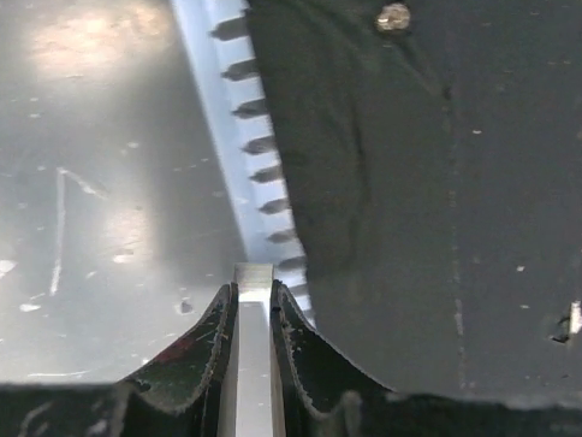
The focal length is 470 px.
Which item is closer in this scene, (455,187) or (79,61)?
(79,61)

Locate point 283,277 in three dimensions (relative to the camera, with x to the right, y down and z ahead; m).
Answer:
(-0.003, 0.020, 0.158)

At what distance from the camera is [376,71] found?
134mm

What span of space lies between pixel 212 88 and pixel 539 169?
10.9 centimetres

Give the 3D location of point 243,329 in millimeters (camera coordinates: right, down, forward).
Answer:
(-17, 38, 162)

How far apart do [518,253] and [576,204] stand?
25 mm

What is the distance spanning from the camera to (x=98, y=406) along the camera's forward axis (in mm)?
32

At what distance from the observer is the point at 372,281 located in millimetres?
165

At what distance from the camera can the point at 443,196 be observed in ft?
0.510

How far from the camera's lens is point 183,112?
0.428 feet

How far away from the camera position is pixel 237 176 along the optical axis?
0.141m

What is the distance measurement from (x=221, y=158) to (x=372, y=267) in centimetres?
6.4

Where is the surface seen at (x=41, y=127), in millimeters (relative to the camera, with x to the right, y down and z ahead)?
(-68, -25, 125)

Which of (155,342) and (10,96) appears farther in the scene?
(155,342)

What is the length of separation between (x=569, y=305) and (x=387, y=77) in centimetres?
12.3

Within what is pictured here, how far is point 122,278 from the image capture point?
14.8cm

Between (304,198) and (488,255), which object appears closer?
(304,198)

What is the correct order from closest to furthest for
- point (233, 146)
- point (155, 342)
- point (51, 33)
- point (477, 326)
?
point (51, 33) → point (233, 146) → point (155, 342) → point (477, 326)

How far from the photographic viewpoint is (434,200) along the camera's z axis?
0.156m

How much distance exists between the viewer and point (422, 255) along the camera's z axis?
0.164 meters

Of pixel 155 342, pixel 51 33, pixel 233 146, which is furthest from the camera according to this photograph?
pixel 155 342

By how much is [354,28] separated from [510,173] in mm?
72

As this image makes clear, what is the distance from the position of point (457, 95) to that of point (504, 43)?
0.019 m
